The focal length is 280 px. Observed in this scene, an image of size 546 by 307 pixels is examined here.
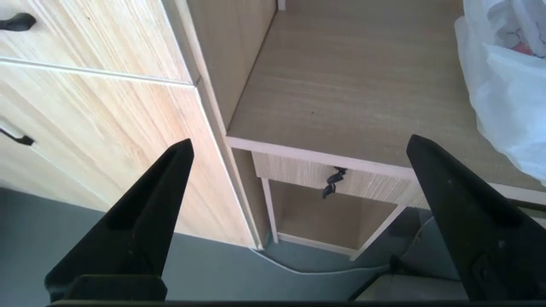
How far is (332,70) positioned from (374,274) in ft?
2.363

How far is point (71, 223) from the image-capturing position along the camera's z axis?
0.990 metres

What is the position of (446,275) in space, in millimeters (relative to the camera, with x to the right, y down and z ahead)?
(551, 368, 868)

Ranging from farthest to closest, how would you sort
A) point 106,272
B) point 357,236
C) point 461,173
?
1. point 357,236
2. point 461,173
3. point 106,272

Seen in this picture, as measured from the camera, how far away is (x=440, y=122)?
1.219 feet

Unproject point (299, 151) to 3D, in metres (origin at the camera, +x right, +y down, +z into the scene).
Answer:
(0.035, -0.008, 0.349)

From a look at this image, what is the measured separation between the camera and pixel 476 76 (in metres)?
0.324

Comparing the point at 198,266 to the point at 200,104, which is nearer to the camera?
the point at 200,104

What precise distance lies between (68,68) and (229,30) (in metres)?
0.184

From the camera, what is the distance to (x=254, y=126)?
0.369m

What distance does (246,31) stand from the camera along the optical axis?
0.388 m

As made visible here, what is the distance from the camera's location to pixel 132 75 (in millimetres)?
293

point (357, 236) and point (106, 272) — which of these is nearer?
point (106, 272)

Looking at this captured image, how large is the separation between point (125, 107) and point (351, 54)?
13.43 inches

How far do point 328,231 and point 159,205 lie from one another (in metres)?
0.797

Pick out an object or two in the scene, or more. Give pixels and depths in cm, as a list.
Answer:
- light wooden drawer fronts (85, 102): 35.2 cm
- small black handle (334, 181): 40.1 cm

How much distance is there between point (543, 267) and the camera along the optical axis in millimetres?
67

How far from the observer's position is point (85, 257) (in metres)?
0.071
